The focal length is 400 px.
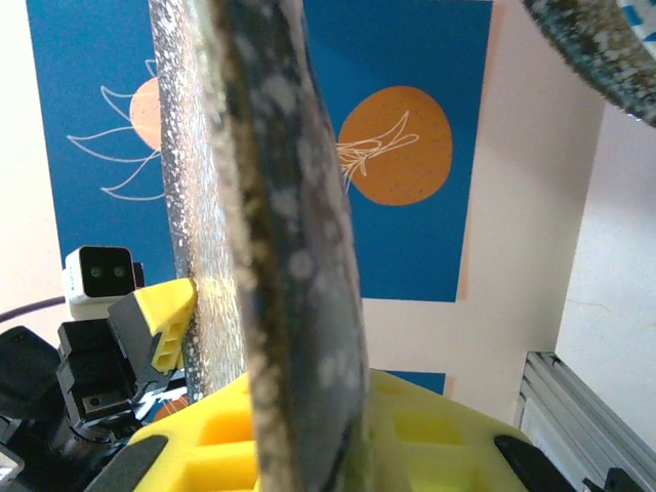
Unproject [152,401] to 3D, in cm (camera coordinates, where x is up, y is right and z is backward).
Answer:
(-10.8, -12.1, -27.9)

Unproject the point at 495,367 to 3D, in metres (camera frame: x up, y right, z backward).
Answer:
(-0.195, 0.272, -0.643)

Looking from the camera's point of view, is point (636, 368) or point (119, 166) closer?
point (636, 368)

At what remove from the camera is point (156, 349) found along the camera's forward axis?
250mm

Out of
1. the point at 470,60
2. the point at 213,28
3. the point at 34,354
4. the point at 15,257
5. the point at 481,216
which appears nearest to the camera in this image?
the point at 213,28

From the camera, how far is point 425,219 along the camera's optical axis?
1.914ft

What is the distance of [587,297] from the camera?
49.1 centimetres

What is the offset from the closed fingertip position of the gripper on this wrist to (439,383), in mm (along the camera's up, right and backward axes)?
(-191, 183, -560)

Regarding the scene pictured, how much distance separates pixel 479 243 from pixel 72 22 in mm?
641

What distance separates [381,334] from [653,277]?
1.158 ft

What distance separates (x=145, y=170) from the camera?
0.58 meters

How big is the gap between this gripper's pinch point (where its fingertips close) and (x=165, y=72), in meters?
0.19

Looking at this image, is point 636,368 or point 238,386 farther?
point 636,368

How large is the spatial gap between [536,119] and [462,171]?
0.12m

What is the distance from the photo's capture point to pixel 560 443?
0.53 m

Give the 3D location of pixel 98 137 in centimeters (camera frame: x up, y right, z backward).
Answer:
(15.5, -32.7, -57.4)

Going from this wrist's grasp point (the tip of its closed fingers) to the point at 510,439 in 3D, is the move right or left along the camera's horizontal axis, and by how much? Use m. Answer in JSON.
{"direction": "right", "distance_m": 0.027}

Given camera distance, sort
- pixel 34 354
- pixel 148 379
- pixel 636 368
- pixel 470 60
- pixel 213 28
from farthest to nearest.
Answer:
pixel 470 60, pixel 636 368, pixel 34 354, pixel 148 379, pixel 213 28

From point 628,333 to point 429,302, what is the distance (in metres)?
0.25

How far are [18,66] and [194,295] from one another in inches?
20.97

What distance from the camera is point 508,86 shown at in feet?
1.75

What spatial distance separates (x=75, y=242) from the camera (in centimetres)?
61.5

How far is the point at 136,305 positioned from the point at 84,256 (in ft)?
0.27

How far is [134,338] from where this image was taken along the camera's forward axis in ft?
0.83

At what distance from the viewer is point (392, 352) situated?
0.64 m

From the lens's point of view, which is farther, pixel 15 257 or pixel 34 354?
pixel 15 257

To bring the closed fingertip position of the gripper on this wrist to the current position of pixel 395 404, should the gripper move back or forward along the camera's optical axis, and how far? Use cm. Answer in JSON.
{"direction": "back", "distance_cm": 2.0}
